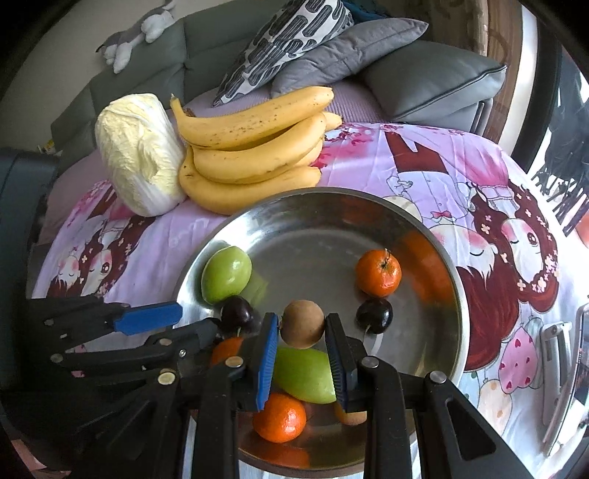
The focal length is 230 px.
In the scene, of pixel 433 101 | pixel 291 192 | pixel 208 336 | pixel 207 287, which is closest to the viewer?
pixel 208 336

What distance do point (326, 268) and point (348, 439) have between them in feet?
0.48

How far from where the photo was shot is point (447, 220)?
0.21 m

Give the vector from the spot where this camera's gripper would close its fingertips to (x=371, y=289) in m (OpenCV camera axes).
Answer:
(0.055, -0.013, 0.038)

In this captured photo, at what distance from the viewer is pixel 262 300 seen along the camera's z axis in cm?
19.5

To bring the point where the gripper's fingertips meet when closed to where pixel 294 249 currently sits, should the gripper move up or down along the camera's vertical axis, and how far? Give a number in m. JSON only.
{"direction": "up", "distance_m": 0.046}

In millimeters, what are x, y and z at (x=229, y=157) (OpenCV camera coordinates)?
(-73, -109, 216)

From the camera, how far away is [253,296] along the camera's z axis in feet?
0.65

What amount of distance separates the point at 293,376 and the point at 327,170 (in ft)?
0.79

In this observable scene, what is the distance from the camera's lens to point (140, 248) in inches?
9.99

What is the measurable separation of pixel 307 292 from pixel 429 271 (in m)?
0.11

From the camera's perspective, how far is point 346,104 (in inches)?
15.37

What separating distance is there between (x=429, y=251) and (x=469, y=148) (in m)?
0.28

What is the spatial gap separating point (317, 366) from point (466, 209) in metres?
0.24

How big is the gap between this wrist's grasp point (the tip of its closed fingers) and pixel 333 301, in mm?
63

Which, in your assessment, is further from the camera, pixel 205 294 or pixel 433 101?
pixel 433 101

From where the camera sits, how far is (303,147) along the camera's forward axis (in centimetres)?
22.4

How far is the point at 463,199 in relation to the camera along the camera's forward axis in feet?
0.72

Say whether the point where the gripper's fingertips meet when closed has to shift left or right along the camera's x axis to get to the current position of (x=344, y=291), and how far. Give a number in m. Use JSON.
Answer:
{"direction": "right", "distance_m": 0.037}

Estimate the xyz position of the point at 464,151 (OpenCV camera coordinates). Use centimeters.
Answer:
(27.5, -17.9, 27.0)

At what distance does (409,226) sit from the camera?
0.18 m

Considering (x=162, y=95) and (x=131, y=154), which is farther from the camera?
(x=162, y=95)

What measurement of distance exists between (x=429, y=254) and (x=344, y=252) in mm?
78

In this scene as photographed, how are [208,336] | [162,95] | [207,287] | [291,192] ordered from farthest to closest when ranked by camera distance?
[162,95] > [291,192] > [207,287] > [208,336]

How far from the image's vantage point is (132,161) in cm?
18.6

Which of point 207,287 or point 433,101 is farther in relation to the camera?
point 433,101

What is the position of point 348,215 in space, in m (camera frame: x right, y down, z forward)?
(0.048, -0.041, 0.210)
